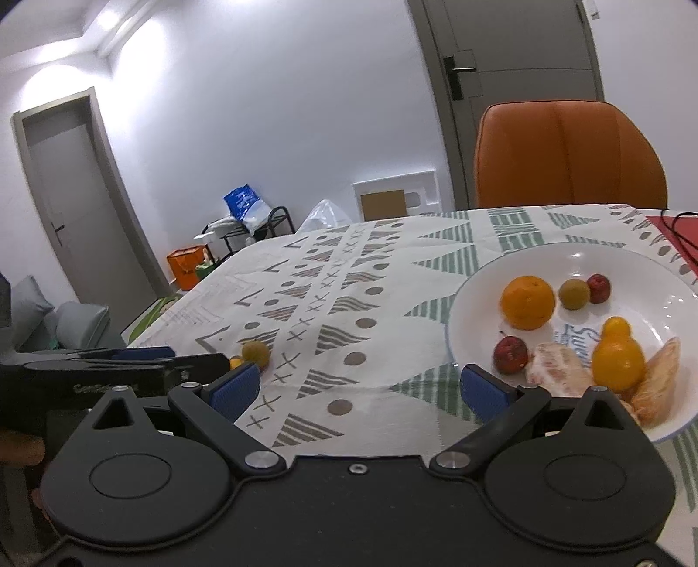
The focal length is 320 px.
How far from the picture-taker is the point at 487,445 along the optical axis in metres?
0.06

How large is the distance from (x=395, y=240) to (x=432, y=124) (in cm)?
130.9

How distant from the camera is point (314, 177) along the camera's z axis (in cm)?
182.4

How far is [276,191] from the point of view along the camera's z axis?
6.377ft

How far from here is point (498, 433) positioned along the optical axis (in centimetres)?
6.4

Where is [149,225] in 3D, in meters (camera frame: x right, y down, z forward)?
(-1.803, -0.544, 2.364)

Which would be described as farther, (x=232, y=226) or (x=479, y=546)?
(x=232, y=226)

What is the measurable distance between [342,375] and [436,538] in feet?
0.71

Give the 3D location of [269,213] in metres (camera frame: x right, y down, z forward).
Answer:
(-0.549, -0.464, 1.940)

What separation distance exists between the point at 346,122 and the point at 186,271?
1703mm

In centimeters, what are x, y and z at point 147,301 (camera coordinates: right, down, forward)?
(-187.4, 11.5, 246.1)

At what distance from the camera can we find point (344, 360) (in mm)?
263

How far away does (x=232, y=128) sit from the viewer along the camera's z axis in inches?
70.27

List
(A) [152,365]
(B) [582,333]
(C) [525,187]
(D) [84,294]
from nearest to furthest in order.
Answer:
(A) [152,365] → (B) [582,333] → (C) [525,187] → (D) [84,294]

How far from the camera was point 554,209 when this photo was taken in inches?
16.01

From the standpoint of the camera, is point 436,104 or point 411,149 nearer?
point 436,104

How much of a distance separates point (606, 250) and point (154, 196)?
2.92m

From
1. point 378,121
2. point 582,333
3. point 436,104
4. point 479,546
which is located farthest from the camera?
point 378,121

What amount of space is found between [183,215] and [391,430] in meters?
2.61

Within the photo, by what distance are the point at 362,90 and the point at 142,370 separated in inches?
67.25

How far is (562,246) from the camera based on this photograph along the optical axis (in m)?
0.25

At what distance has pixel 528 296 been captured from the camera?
21.5 cm

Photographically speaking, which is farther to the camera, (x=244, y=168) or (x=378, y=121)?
(x=244, y=168)
